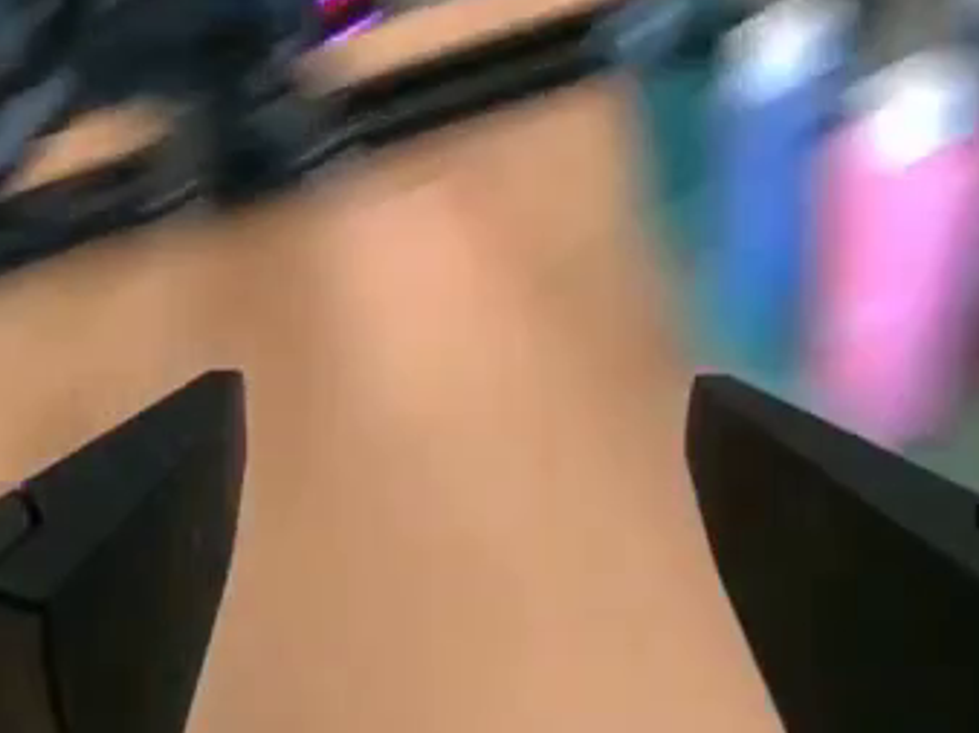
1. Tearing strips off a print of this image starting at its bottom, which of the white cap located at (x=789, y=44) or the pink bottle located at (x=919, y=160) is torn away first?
the pink bottle
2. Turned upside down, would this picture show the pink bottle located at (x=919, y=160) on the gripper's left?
yes
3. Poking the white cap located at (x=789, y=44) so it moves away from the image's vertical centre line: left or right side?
left
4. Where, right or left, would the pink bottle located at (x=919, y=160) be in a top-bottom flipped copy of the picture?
right
